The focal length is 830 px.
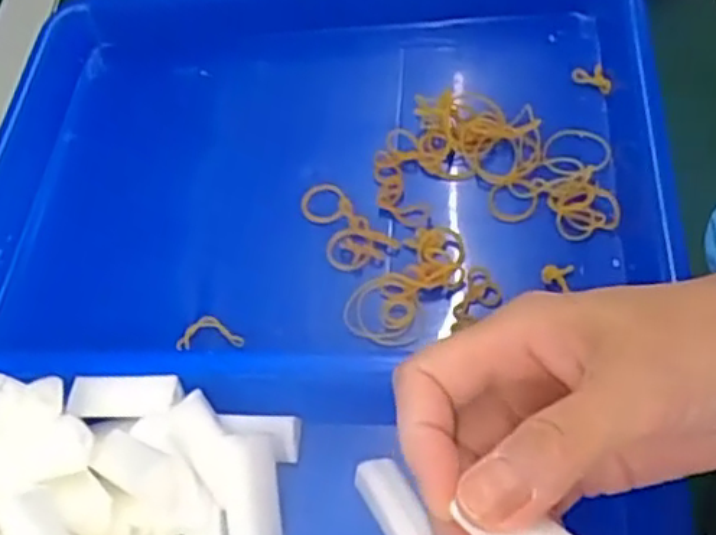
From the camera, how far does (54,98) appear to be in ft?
1.53

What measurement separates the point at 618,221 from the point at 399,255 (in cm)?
9.9

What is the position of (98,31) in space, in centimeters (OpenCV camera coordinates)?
(-15.2, -13.9, 48.1)

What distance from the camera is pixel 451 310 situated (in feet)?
1.19

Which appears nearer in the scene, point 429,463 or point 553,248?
point 429,463

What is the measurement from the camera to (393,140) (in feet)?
1.36

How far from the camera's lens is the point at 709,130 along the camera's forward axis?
18.75 inches

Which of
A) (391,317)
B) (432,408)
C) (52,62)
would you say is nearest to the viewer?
(432,408)

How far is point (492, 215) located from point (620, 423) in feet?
0.57

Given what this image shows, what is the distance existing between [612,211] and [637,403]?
16.2 centimetres

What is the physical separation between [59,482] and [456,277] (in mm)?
183

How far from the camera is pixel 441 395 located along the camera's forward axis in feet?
0.83

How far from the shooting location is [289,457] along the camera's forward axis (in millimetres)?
335

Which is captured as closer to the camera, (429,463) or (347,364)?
(429,463)

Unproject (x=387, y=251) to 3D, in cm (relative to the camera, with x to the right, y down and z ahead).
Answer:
(1.4, -0.7, 38.5)

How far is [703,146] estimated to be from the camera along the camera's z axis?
480mm

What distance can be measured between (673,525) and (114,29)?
1.282 feet

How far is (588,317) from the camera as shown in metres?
0.25

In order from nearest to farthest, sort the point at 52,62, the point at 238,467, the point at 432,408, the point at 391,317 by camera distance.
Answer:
1. the point at 432,408
2. the point at 238,467
3. the point at 391,317
4. the point at 52,62

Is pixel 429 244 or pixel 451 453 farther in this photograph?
pixel 429 244

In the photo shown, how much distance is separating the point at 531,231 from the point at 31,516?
0.24 m

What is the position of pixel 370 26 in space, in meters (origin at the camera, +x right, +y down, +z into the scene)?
(0.007, -0.137, 0.468)

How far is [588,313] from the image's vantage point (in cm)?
25.0
